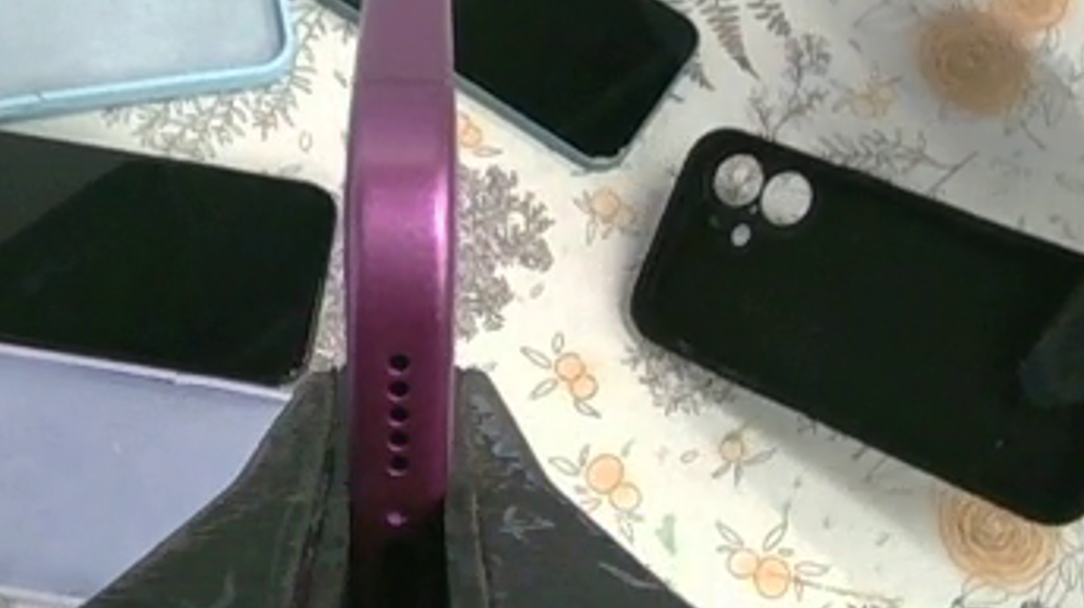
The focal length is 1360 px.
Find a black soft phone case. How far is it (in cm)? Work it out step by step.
Position in the image: (877, 307)
Edges: (846, 434), (947, 206)
Apparent span = √((947 - 846)² + (434 - 206)²) = 249 px
Physical span ≈ 7.6 cm
Distance from the camera = focal length × physical span / apparent span = 1360 × 7.6 / 249 = 41.5 cm
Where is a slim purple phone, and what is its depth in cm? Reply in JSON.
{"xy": [404, 58], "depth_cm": 10.9}
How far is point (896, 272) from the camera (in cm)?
41.1
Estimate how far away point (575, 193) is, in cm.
47.3
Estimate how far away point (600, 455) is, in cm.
43.7
